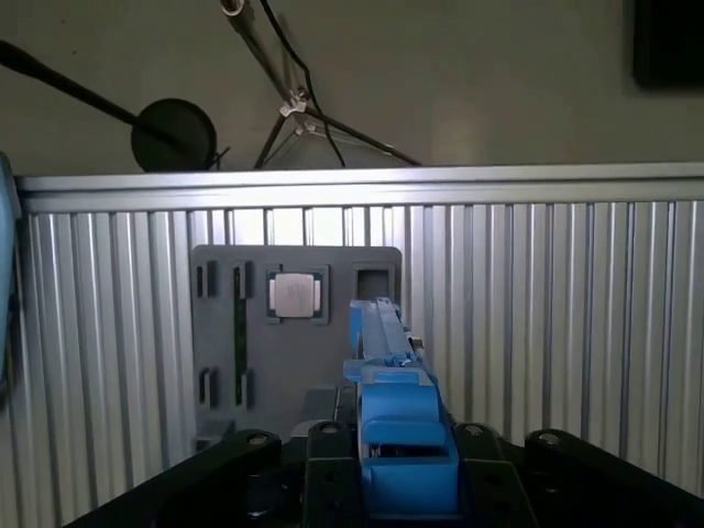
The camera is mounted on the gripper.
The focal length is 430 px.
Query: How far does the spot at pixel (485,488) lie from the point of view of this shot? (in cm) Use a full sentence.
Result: Judging by eye, the spot at pixel (485,488) is 8.0 centimeters from the camera.
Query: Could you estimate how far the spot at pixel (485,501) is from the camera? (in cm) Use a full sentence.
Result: The spot at pixel (485,501) is at a depth of 7.6 centimeters.
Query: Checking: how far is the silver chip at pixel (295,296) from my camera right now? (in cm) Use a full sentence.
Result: The distance from the camera to the silver chip at pixel (295,296) comes out to 41.3 centimeters.
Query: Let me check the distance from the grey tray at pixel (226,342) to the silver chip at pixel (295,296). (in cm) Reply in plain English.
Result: Straight-line distance, the grey tray at pixel (226,342) to the silver chip at pixel (295,296): 8.9 centimeters.
